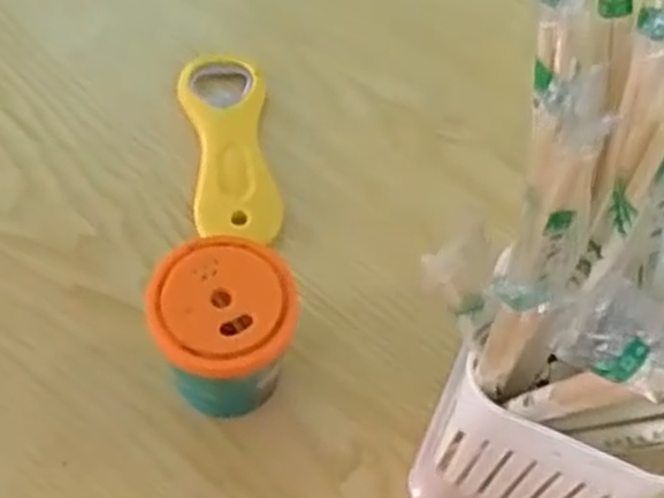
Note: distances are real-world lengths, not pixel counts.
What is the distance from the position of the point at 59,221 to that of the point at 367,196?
0.514 ft

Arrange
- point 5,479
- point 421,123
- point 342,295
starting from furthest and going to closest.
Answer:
point 421,123 > point 342,295 > point 5,479

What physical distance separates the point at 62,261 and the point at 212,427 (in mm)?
113

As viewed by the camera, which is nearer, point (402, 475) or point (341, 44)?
point (402, 475)

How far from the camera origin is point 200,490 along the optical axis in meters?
0.391

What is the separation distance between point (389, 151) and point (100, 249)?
15.8cm

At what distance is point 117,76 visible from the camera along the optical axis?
50.8 centimetres

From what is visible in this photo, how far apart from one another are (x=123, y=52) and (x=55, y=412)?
0.217 meters

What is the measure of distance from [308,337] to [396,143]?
0.123 m

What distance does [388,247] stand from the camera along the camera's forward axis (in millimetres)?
456

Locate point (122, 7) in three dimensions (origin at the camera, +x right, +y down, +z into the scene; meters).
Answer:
(-0.124, -0.143, 0.537)

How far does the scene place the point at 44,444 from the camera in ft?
1.303

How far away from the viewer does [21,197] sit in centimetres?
46.1

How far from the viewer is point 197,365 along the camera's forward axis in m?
0.349

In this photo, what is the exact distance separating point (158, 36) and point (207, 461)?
25.5 centimetres

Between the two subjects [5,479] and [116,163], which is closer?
[5,479]

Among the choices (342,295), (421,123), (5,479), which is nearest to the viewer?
(5,479)

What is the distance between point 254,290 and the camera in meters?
0.367

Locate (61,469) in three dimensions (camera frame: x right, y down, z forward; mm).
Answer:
(-117, 96, 392)

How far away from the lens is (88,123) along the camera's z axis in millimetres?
491

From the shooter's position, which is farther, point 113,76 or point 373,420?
point 113,76

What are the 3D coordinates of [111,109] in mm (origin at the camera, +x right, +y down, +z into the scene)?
(-121, -76, 496)

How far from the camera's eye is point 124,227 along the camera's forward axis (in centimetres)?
45.5
